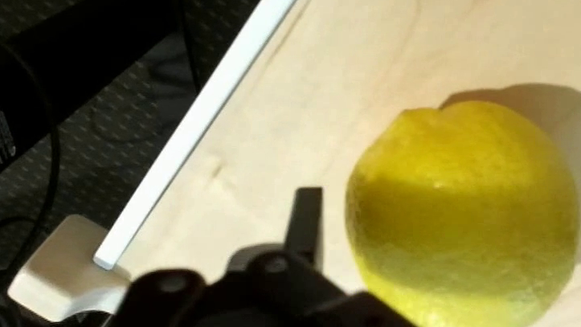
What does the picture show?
A yellow lemon-like fruit sits on a pale wooden surface, with a dark gripper reaching in from the bottom edge.
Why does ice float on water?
Ice floats because it is less dense than liquid water.
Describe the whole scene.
A round yellow fruit, partly in shadow, rests on a light wooden surface at the right. Black gripper parts show at the bottom, and a white strip runs along the edge of the surface. Beyond it at the left are a dark patterned floor and some black cables.
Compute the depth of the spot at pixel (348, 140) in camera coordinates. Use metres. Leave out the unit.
0.204
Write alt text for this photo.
A yellow fruit on a light wooden tabletop beside a black gripper.
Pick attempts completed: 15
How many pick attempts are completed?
15 pick attempts have been completed.
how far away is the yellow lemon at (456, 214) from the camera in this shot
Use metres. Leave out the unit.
0.149
